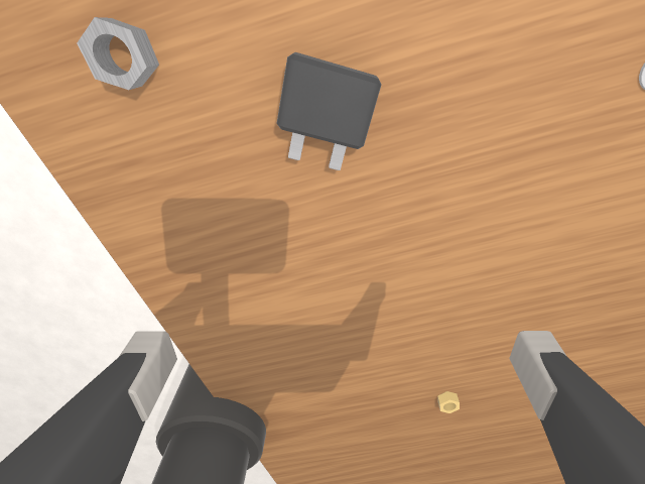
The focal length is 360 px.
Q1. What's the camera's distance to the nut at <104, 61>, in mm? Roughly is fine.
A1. 177 mm.

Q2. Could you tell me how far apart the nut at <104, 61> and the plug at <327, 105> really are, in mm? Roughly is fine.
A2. 106 mm.

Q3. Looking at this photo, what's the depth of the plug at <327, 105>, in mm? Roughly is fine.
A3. 171 mm.

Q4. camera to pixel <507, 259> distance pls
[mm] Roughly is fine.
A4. 230 mm.

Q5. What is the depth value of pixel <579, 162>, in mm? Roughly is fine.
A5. 195 mm.

